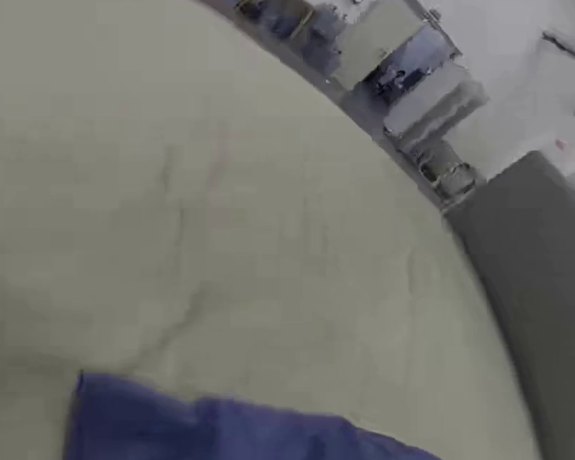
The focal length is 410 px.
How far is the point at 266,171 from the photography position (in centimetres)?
53.2

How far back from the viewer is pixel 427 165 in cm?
788.1

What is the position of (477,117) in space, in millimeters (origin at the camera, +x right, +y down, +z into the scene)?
(3788, -2423, 7721)

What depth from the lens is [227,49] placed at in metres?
0.847

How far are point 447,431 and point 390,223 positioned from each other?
47.8cm

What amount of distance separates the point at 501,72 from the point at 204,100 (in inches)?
331.17

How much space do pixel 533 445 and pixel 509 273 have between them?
584mm

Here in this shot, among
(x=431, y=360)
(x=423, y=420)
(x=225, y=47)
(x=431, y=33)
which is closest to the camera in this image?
(x=423, y=420)

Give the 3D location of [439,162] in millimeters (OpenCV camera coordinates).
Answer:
(2970, -1430, 7821)

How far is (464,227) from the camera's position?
61.63 inches

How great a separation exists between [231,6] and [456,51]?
4076 millimetres

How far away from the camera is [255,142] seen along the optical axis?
0.571m

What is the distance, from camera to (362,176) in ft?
3.187

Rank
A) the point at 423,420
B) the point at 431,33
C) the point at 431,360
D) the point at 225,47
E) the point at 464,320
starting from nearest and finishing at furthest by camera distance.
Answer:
the point at 423,420 < the point at 431,360 < the point at 225,47 < the point at 464,320 < the point at 431,33

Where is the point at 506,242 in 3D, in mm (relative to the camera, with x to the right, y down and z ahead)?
(794, -1, 1383)

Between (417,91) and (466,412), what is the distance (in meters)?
7.480

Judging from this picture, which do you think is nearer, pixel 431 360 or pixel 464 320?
pixel 431 360

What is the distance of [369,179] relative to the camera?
1.026 m

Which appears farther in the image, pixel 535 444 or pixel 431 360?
pixel 535 444

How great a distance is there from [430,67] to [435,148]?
1.566 m

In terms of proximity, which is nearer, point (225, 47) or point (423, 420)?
point (423, 420)

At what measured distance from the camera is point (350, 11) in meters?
6.534

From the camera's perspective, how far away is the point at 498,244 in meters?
1.401
